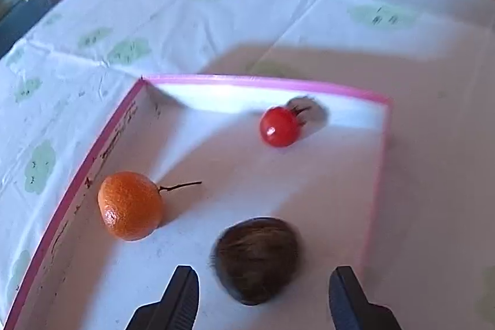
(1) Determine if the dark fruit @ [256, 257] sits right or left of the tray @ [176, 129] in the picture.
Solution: right
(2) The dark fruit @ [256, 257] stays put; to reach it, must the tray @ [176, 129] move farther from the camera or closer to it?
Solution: closer
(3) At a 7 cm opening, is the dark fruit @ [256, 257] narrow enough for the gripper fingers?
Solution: Yes.
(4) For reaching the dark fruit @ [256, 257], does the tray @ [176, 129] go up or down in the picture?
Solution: down
